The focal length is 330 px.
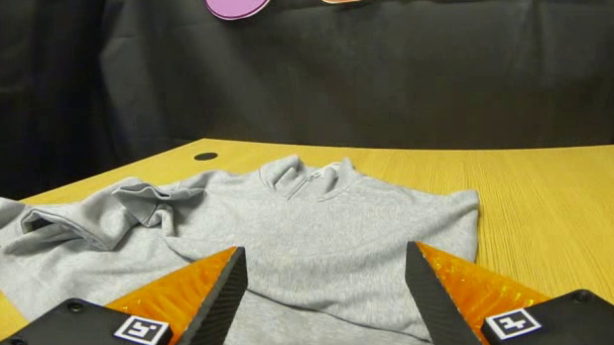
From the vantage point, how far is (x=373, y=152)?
2.176 feet

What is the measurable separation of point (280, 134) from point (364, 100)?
239mm

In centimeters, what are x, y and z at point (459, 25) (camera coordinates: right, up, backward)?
(30.3, 31.6, -50.8)

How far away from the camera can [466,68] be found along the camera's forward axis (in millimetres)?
541

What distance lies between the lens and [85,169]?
3.227ft

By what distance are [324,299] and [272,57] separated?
2.067ft

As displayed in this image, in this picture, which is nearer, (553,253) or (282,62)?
(553,253)

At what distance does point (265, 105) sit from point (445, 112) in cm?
43.0

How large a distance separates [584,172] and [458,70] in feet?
1.110

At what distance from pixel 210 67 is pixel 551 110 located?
2.756 ft

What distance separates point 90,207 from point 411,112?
0.612 metres

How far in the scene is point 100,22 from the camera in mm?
833

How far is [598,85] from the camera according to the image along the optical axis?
16.70 inches

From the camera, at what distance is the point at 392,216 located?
1.230 feet

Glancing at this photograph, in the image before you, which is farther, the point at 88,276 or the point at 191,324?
the point at 88,276

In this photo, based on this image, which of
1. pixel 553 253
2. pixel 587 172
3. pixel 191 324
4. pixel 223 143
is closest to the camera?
pixel 191 324

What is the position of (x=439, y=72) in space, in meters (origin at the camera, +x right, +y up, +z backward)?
(0.268, 0.218, -0.568)

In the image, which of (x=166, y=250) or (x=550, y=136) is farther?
(x=550, y=136)

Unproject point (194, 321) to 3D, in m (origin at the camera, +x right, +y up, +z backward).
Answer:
(-0.037, -0.058, -0.090)

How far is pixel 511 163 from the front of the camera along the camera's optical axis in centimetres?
49.0

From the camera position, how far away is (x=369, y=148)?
2.307 ft

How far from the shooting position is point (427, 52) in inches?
22.03

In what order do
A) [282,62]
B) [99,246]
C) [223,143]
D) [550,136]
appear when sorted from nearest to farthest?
[99,246], [550,136], [282,62], [223,143]
